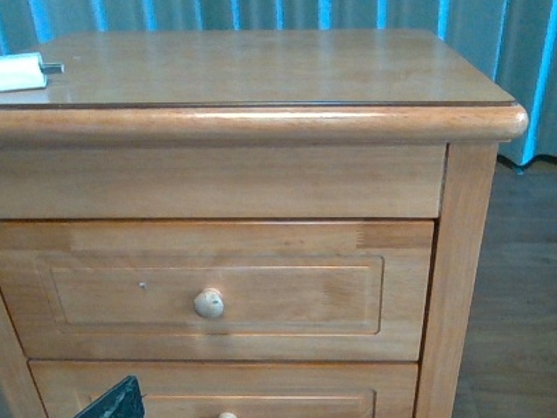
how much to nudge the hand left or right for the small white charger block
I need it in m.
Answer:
0.233 meters to the left
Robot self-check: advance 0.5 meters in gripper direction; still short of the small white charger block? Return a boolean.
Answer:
false
